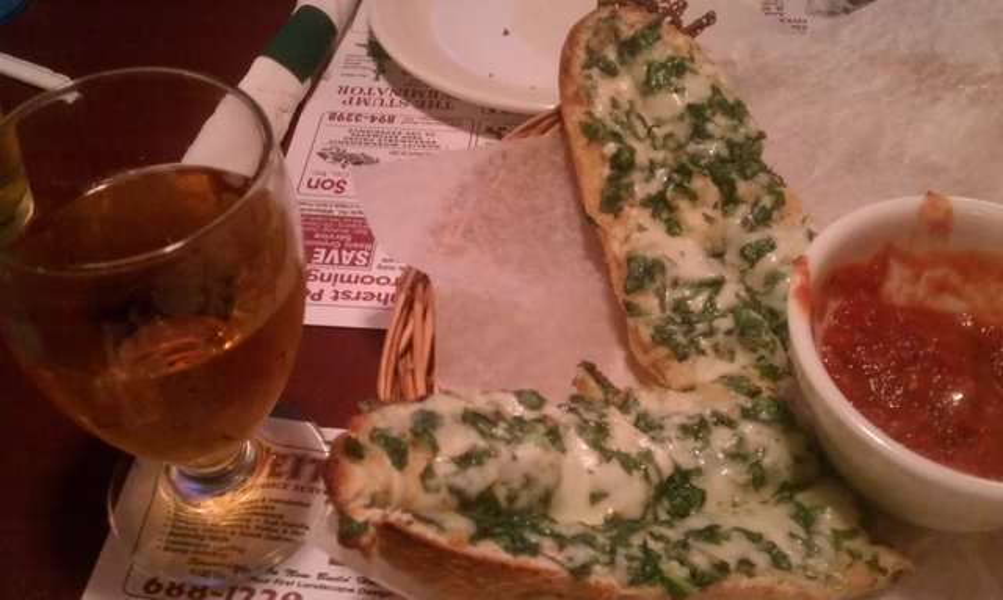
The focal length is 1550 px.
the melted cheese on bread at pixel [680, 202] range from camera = 54 centimeters
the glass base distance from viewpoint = 53 centimeters
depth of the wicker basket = 54 centimeters
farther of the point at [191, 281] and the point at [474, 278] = The point at [474, 278]
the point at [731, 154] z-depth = 55 centimeters
